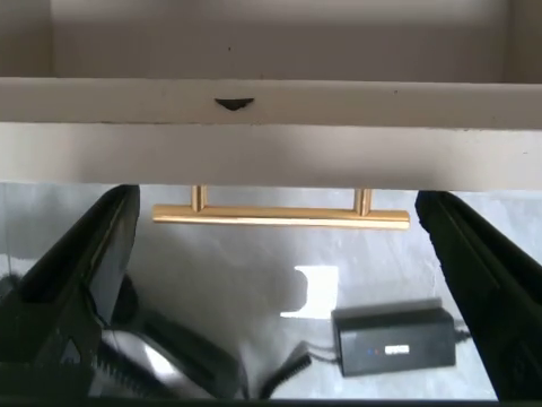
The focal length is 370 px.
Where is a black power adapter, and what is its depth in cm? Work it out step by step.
Pixel: (390, 338)
Edge pixels: (397, 302), (404, 370)
Size in the image = √((404 - 397)² + (370 - 302)²) = 68 px
Real size ≈ 12.6 cm
Depth = focal length · real size / size in the image = 370 · 12.6 / 68 = 68.6 cm
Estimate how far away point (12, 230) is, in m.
0.68
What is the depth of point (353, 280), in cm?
66.8
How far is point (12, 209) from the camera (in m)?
0.67
